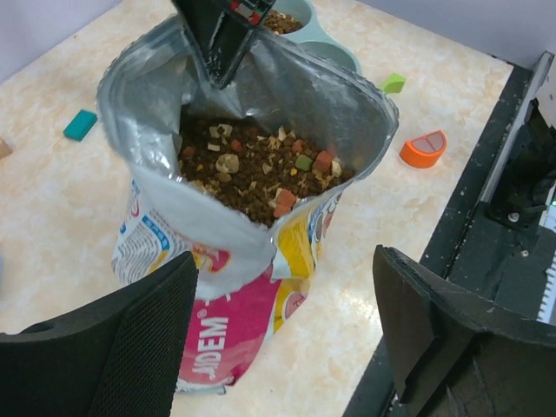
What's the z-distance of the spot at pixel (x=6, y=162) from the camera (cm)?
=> 54.7
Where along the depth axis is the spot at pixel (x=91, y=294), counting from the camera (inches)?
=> 18.0
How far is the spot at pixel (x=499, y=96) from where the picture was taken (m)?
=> 0.640
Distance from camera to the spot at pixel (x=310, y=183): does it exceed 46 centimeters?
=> no
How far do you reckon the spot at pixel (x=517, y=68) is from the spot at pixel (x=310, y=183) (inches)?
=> 23.7
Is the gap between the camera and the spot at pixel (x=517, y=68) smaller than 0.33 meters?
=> no
